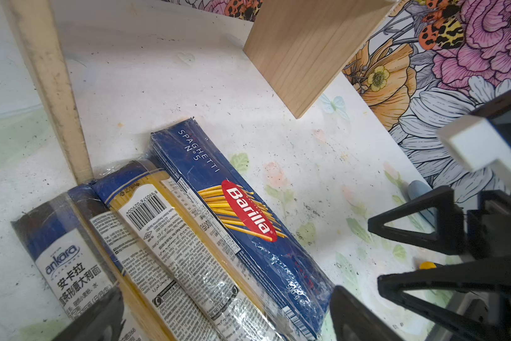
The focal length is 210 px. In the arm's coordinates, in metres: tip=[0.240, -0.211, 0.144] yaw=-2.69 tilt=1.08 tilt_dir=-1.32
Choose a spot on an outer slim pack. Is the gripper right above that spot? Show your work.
Outer slim pack: pixel (66, 259)
Going straight down, the gripper lands at: (182, 314)
Error right in the picture ≈ -0.093 m
Error up in the picture ≈ 0.033 m
Picture right, in the arm's axes = (cos(yaw), sin(yaw)) = (cos(-2.69), sin(-2.69)) = (-0.900, -0.436)
Picture up, in the arm's axes = (-sin(yaw), cos(yaw)) = (0.436, -0.900)
Move = error right * picture right + error up * picture up = -0.093 * (-0.900, -0.436) + 0.033 * (0.436, -0.900) = (0.098, 0.011) m
New position = tip + move = (0.240, -0.211) + (0.098, 0.011) = (0.338, -0.200) m
Length of the move = sqrt(0.098^2 + 0.011^2) = 0.099 m
Lined up (within 0.02 m)? 0.099 >= 0.02, so no
